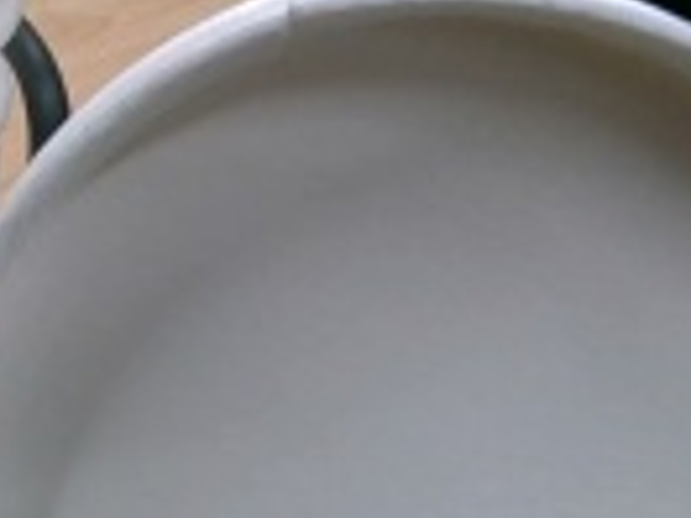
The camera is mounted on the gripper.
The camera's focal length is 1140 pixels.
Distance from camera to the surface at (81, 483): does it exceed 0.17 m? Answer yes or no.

No

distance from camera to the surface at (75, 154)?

It's about 7.2 cm away.

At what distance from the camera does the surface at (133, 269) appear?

It's about 7.7 cm away.

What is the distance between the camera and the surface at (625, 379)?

8.0 cm from the camera.

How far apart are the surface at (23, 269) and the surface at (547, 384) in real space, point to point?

Close to 3.7 cm.

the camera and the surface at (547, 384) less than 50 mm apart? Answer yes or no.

No

